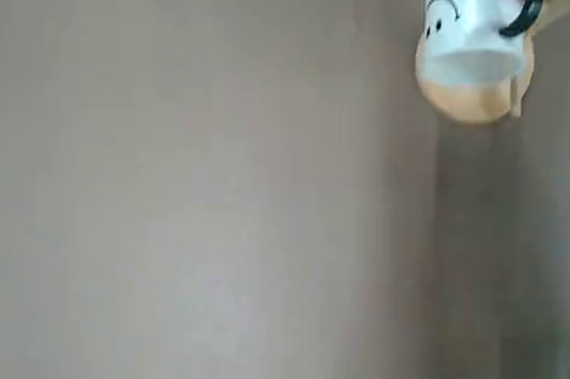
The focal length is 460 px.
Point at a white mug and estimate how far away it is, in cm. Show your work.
Position in the image: (473, 36)
Opposite edges: (426, 20), (533, 24)
Apparent size = sqrt((533 - 426)^2 + (24 - 20)^2) = 107 px
Actual size: about 8.9 cm
Depth = focal length * actual size / apparent size = 460 * 8.9 / 107 = 38.3 cm
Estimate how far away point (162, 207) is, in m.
0.61
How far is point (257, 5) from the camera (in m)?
0.57
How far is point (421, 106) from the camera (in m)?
0.59
